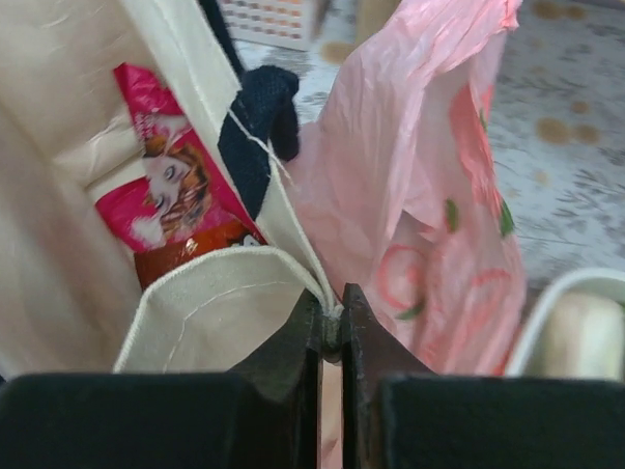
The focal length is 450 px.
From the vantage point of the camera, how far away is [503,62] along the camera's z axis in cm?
53.4

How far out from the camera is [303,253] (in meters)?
0.132

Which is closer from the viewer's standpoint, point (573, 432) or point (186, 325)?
point (573, 432)

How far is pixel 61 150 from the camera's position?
36.2 centimetres

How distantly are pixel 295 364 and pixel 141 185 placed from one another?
0.342 meters

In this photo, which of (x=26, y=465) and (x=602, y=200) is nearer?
(x=26, y=465)

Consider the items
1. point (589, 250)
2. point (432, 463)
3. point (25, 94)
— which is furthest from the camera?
point (589, 250)

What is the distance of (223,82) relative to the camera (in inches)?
6.32

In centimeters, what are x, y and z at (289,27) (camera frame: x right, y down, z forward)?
(-2.5, -23.0, 50.1)

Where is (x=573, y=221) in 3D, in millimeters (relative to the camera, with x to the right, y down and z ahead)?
(267, -13, 442)

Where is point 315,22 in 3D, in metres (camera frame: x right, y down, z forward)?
(0.004, -0.238, 0.504)

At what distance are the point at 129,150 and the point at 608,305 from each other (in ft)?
1.290

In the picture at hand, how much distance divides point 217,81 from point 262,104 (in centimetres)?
2.5

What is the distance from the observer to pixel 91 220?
0.371 m

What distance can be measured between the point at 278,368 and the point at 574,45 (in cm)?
63.6

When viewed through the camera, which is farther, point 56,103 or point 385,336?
point 56,103

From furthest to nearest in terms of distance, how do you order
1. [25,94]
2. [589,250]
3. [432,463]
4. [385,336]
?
[589,250]
[25,94]
[385,336]
[432,463]

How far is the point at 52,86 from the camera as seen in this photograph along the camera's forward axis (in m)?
0.328

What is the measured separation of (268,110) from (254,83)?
0.014 metres

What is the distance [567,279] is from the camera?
0.329 metres

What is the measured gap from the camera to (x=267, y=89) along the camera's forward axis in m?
0.152

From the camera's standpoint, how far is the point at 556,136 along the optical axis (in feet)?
1.598

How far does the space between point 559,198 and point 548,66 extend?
0.618 ft
